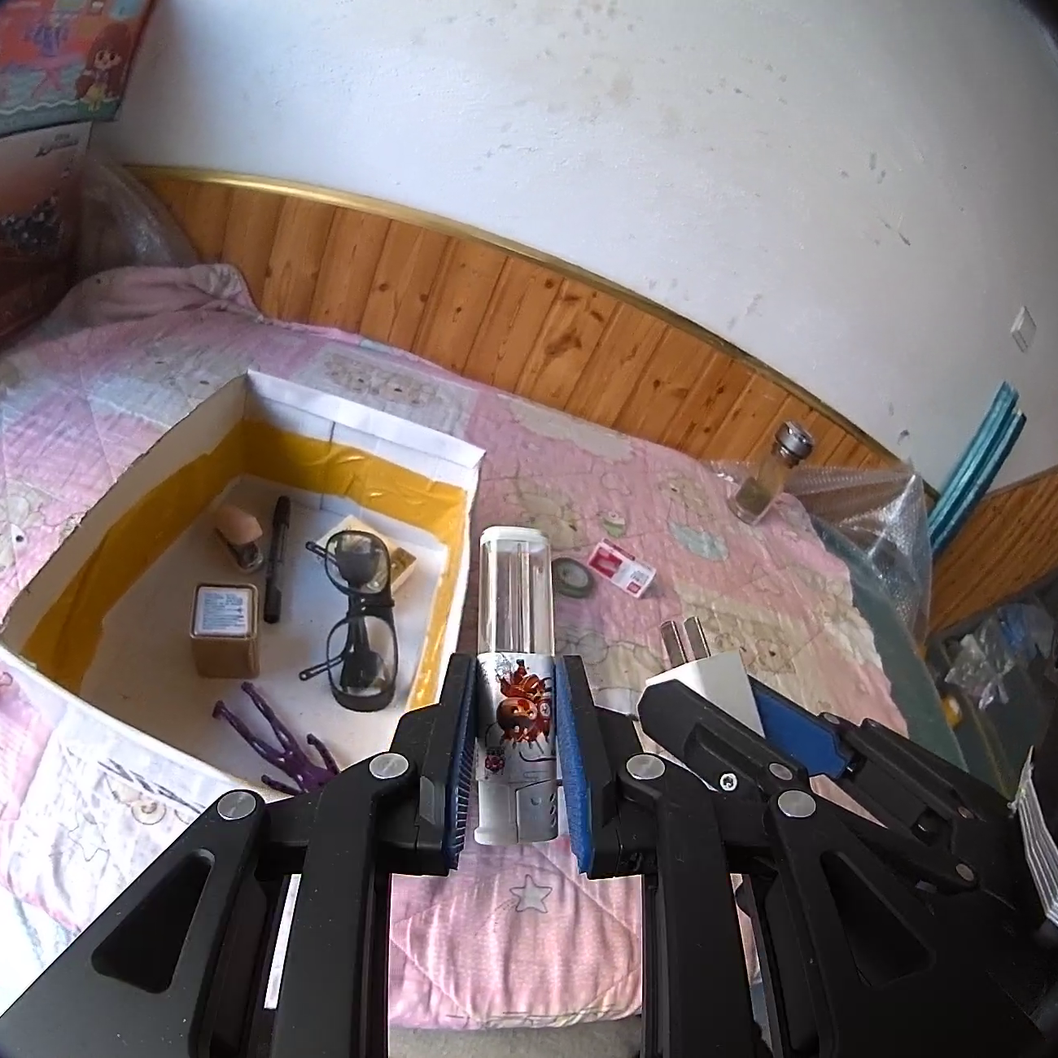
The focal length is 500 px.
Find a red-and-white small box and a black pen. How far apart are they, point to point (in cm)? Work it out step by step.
Red-and-white small box: pixel (622, 568), depth ≈ 52.7 cm
Black pen: pixel (278, 562), depth ≈ 37.8 cm
Difference across the image ≈ 30.7 cm
Depth difference = 52.7 − 37.8 = 14.9 cm
Straight-line distance = √(difference across the image² + depth difference²) = √(30.7² + 14.9²) = 34.1 cm
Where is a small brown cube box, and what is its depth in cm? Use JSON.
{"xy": [225, 631], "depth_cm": 27.8}
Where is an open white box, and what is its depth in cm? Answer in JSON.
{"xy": [111, 522], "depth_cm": 23.6}
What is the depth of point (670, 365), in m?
0.769
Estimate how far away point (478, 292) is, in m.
0.695
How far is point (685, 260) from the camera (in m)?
0.656
